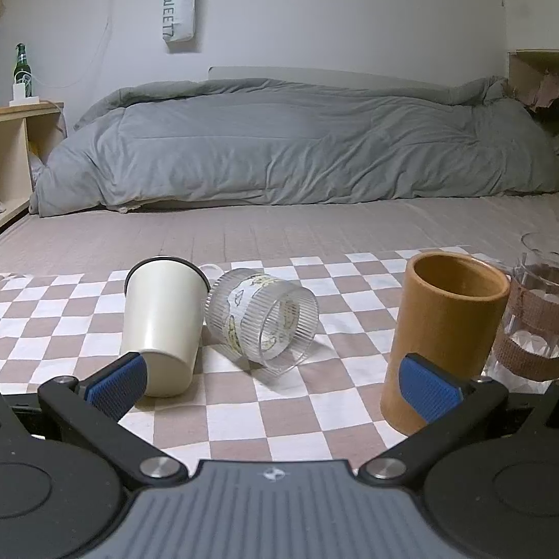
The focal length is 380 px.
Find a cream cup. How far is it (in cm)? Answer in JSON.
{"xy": [162, 326], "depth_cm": 28.7}
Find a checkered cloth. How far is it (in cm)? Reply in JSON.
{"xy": [33, 303], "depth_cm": 40.3}
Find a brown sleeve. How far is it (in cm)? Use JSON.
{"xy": [554, 311], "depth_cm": 22.7}
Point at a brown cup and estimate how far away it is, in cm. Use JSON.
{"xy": [443, 339], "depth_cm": 21.2}
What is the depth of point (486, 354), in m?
0.221
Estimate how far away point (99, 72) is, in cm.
117.9
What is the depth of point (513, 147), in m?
1.186
